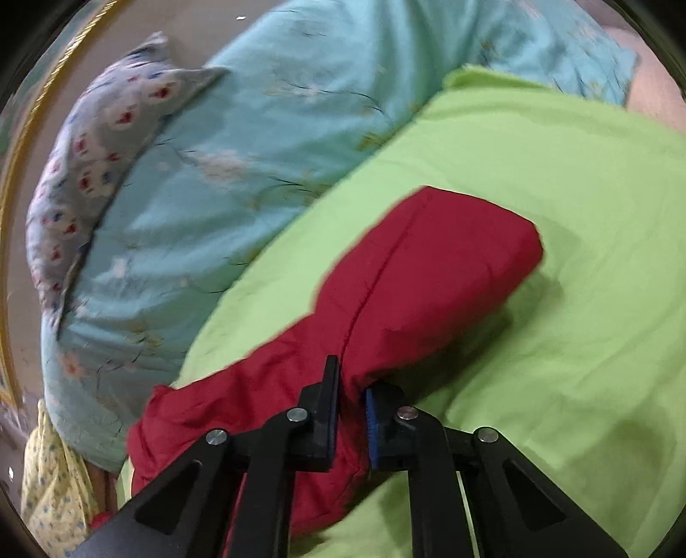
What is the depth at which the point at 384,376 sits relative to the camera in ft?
0.313

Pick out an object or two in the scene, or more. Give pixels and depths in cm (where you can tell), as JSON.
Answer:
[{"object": "sheet", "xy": [558, 344], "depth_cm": 8.7}, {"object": "red sleeve", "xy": [420, 266]}, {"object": "grey patterned pillow", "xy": [86, 163]}]

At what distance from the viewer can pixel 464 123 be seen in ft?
0.724

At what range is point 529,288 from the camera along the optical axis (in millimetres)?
111

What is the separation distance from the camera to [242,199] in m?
0.334

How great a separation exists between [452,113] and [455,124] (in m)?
0.031

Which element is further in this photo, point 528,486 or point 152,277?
point 152,277

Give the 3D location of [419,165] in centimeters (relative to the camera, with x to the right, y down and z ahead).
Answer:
(7.4, -13.1, 24.0)

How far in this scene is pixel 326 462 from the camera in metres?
0.063

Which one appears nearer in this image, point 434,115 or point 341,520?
point 341,520

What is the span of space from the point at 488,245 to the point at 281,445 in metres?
0.105

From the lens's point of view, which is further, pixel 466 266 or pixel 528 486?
pixel 466 266

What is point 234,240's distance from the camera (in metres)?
0.350

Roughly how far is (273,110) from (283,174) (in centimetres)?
10.2

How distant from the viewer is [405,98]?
300 mm

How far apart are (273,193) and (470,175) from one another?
0.851 ft

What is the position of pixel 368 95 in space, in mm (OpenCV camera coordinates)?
(30, -283, 299)

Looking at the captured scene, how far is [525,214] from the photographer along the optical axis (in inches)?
5.16
